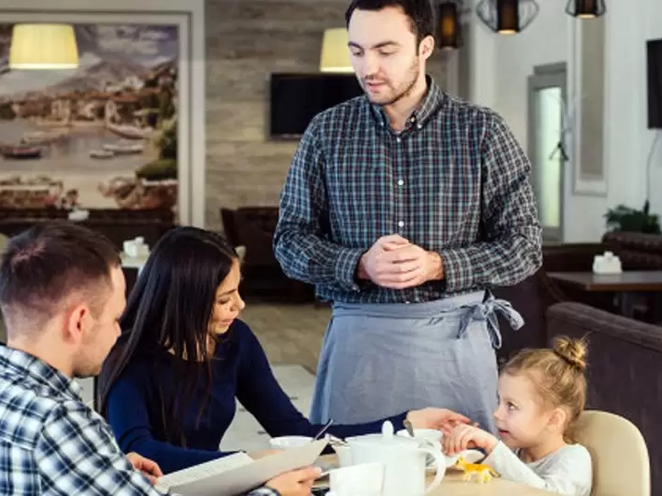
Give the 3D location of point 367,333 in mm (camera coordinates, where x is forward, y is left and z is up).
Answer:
(3321, -79, -188)

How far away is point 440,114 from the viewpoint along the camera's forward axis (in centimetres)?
334

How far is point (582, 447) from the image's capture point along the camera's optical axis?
3.08m

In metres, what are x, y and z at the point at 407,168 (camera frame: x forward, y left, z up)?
(3.35, -0.17, 0.18)

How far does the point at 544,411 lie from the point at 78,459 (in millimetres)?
1292

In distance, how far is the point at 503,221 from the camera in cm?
333

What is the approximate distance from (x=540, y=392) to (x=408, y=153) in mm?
612

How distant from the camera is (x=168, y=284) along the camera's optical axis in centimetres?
309

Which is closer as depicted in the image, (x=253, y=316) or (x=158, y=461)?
(x=158, y=461)

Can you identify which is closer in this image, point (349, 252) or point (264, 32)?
point (349, 252)

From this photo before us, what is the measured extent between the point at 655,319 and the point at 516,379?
7.00 meters

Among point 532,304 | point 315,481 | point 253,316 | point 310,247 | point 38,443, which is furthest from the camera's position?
point 253,316

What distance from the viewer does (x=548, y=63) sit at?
13.8 m

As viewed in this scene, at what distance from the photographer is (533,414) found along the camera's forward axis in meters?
3.11

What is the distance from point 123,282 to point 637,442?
3.99 feet

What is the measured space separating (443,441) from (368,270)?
0.41 meters

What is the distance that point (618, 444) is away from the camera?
3.03 m

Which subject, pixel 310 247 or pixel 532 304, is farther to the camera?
pixel 532 304

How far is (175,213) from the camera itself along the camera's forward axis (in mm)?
15902

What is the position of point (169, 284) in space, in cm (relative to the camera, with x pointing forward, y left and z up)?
(309, 33, -7)

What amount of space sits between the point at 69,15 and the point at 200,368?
12830 millimetres

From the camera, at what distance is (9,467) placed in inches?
82.3

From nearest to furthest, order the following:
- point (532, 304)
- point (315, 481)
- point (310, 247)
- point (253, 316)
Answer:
1. point (315, 481)
2. point (310, 247)
3. point (532, 304)
4. point (253, 316)
